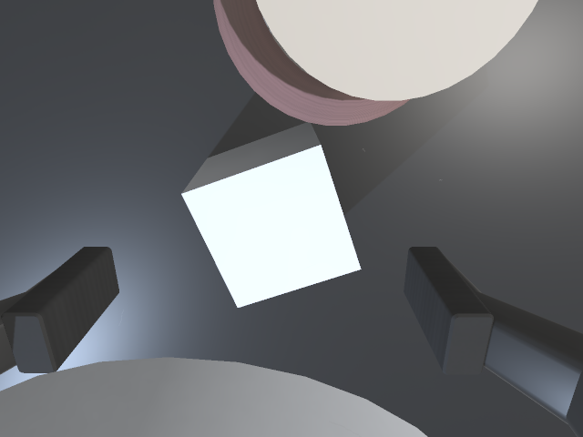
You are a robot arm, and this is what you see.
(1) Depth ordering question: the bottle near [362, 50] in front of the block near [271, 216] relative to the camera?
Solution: yes
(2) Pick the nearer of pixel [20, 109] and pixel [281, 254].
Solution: pixel [281, 254]
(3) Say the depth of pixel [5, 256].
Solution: 7.3 inches
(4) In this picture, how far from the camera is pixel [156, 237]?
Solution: 7.2 inches
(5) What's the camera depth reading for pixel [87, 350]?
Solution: 8.2 inches
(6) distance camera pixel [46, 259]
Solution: 7.3 inches
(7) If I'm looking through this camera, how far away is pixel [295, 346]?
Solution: 8.3 inches
